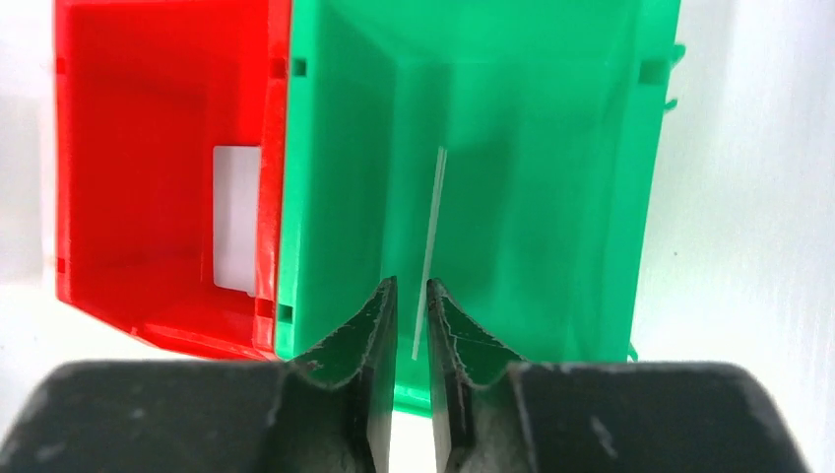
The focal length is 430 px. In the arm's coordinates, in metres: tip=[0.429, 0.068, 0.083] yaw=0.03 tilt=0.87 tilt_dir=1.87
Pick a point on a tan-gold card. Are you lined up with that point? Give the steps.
Tan-gold card: at (430, 246)
Going straight down, the gripper lands at: (453, 263)
Offset right in the image ≈ -0.012 m
Offset up in the image ≈ 0.008 m
Image right, in the arm's axes = (cos(yaw), sin(yaw)) = (cos(0.03), sin(0.03)) = (1.000, 0.030)
Image up, in the arm's axes = (-sin(yaw), cos(yaw)) = (-0.030, 1.000)
Move = offset right * image right + offset up * image up = -0.012 * (1.000, 0.030) + 0.008 * (-0.030, 1.000) = (-0.012, 0.008) m
New position = tip + move = (0.429, 0.068) + (-0.012, 0.008) = (0.417, 0.076) m
Distance to move = sqrt((-0.012)^2 + 0.008^2) = 0.014 m
Lined up (within 0.02 m)? 0.014 < 0.02, so yes
